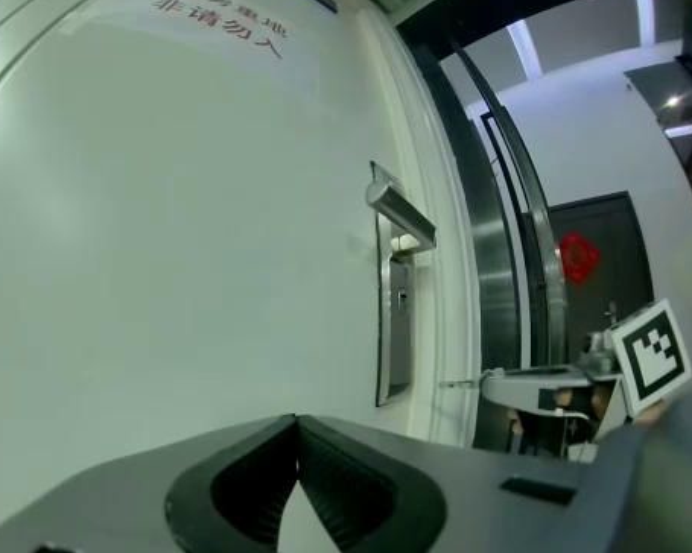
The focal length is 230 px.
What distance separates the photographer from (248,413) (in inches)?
5.77

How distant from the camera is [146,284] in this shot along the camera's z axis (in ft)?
0.373

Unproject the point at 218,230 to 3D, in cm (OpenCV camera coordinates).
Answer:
(-9.6, -3.8, 15.7)

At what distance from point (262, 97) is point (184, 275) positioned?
0.218m

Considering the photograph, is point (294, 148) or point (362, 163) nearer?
point (294, 148)

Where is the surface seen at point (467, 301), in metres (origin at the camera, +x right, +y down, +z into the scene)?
(0.209, 0.040, 0.383)

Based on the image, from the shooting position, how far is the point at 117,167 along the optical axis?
106 millimetres

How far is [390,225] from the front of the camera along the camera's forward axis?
31.3 cm

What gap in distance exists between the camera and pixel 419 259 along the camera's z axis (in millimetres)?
359

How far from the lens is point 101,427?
7.2 cm

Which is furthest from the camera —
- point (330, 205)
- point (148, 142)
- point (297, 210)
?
point (330, 205)

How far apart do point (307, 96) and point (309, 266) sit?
9.53 inches

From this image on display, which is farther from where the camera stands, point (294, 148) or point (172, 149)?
point (294, 148)

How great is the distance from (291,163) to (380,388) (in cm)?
27.2

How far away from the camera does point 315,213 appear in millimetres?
234

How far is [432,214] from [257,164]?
0.979 ft

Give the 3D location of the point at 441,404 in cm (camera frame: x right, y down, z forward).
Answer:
(15.2, 19.0, 31.6)

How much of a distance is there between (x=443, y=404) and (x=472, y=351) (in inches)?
4.18

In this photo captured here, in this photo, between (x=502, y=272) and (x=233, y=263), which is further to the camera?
(x=502, y=272)

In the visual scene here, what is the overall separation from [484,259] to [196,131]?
65.2cm

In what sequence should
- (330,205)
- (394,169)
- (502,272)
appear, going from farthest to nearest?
(502,272), (394,169), (330,205)

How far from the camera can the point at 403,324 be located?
30.6 centimetres

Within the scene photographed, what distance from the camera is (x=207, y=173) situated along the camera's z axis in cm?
15.7
